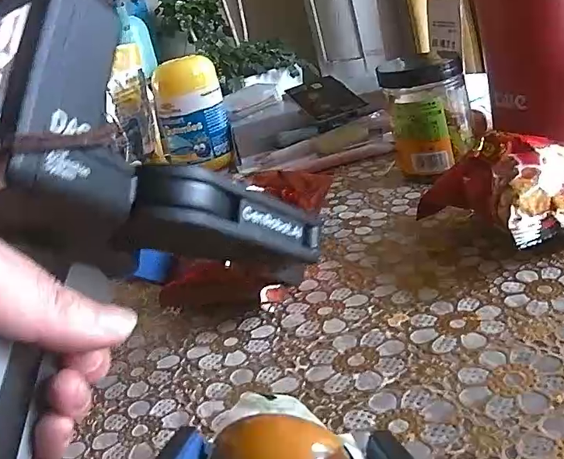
(1) Is the camera closer to the point at <15, 109> than to the point at <259, 346>? (Y/N)
Solution: Y
(2) Depth to the point at <256, 254>, please. (in millimetres)
Solution: 214
(3) depth from camera for the point at <504, 76>
(in millimetres)
Solution: 412
(4) how far the point at <504, 76> from the point at <83, 369>
(in millimetres)
Solution: 367
(5) what's the real distance the point at <256, 254> to the point at <15, 109>
(in millimetres)
Solution: 102
